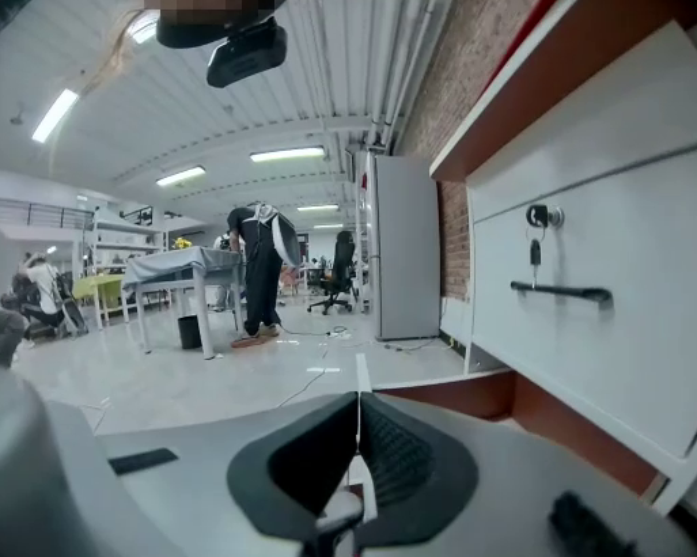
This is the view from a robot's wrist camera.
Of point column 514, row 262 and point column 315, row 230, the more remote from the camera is point column 315, row 230.
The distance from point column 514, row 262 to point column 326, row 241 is 4.43 m.
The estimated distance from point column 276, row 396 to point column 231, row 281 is 1.15 m.
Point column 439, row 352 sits 1.28 m from the camera.
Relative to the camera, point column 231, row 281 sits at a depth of 1.65 m.
